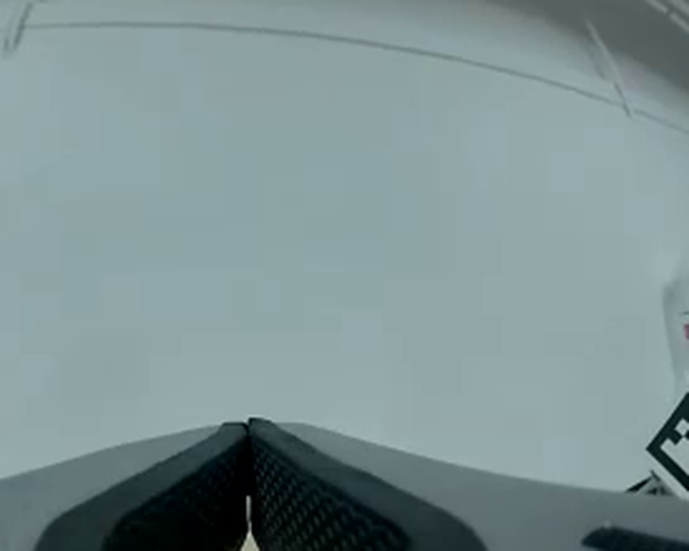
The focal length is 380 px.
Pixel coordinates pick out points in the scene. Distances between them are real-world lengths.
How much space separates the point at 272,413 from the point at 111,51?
1075 millimetres

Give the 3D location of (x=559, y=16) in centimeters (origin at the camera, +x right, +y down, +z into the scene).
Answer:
(125.9, -133.7, 178.8)

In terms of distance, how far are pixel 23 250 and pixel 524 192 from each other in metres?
1.42

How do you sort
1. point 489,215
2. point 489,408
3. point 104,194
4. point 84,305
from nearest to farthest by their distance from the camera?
point 84,305
point 104,194
point 489,408
point 489,215

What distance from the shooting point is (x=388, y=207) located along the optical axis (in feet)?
3.32

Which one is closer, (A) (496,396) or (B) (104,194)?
(B) (104,194)

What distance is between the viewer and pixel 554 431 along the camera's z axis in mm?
1032

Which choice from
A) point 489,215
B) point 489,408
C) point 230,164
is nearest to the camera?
point 230,164

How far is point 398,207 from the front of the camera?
102.2cm

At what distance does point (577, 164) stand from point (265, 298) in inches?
50.02

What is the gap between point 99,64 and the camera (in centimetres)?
81.7

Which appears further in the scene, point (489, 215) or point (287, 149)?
point (489, 215)

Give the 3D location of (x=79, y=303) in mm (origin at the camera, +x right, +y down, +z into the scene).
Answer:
(-552, 72, 675)

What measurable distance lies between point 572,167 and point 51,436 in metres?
1.77

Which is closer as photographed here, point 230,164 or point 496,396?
point 230,164

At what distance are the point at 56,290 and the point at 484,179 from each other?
3.944 feet

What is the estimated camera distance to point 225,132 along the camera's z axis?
2.957 feet

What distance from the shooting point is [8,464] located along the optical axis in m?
0.54

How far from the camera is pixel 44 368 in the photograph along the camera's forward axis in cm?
61.7

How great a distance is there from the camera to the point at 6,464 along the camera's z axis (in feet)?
1.78

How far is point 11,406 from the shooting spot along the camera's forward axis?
57.2 cm

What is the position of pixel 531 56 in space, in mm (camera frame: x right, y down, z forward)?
(870, -915, 1521)

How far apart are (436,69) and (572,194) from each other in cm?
64.1
